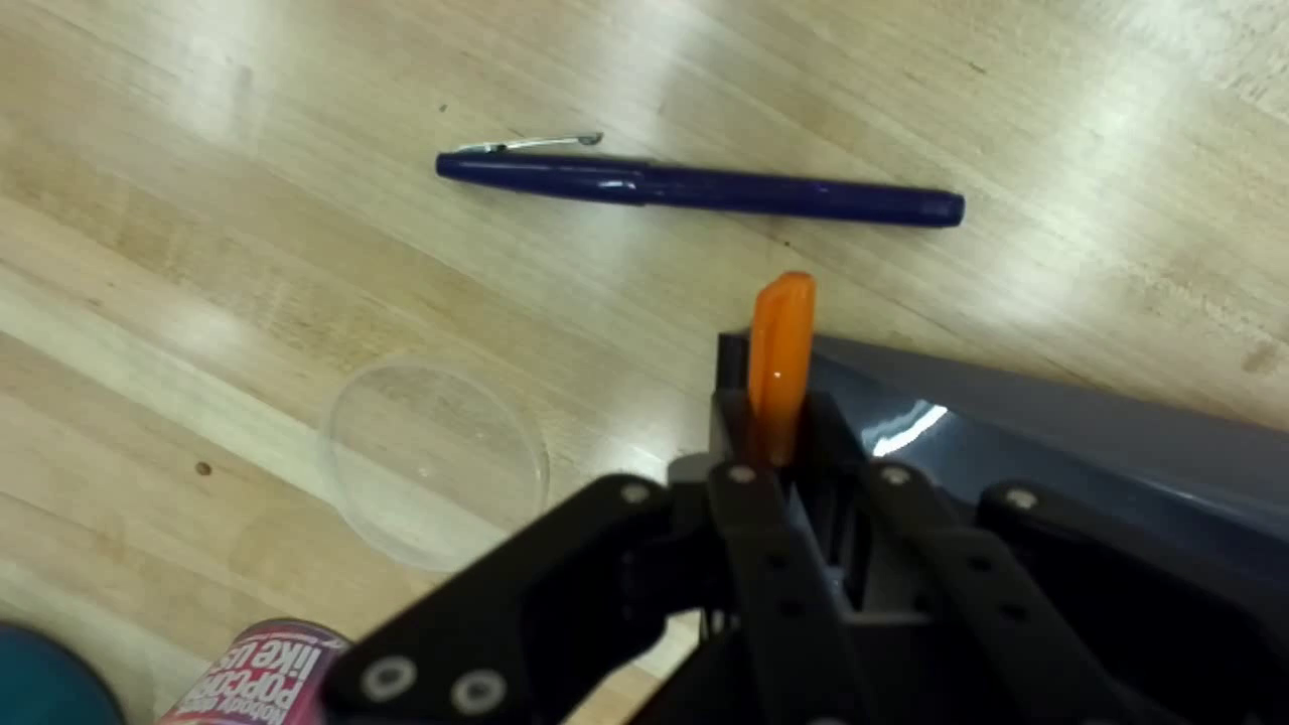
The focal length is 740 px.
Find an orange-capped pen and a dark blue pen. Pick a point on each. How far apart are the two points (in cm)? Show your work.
Orange-capped pen: pixel (785, 300), depth ≈ 15.4 cm
Dark blue pen: pixel (610, 179), depth ≈ 19.7 cm
Gap across the image ≈ 5.3 cm
Depth gap = 19.7 − 15.4 = 4.3 cm
Distance = √(gap across the image² + depth gap²) = √(5.3² + 4.3²) = 6.8 cm
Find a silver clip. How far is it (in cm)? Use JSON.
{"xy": [588, 139], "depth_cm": 20.4}
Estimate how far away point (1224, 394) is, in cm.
19.9
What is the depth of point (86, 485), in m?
0.286
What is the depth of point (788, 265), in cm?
20.8
